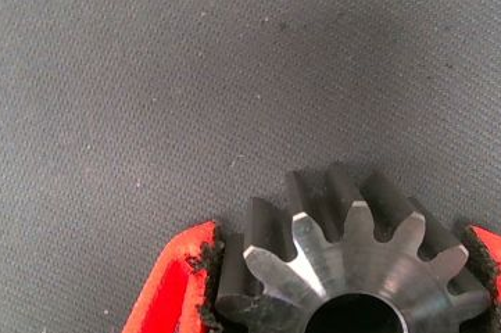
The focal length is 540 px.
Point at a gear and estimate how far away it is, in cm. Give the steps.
Pixel: (354, 321)
Endpoints: (217, 303), (489, 303)
Span in the image = 489 - 217 = 272 px
True span ≈ 4.0 cm
Distance = focal length × true span / span in the image = 540 × 4.0 / 272 = 7.9 cm
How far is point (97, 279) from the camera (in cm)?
10.0
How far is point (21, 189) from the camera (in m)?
0.097
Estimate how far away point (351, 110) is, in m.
0.099
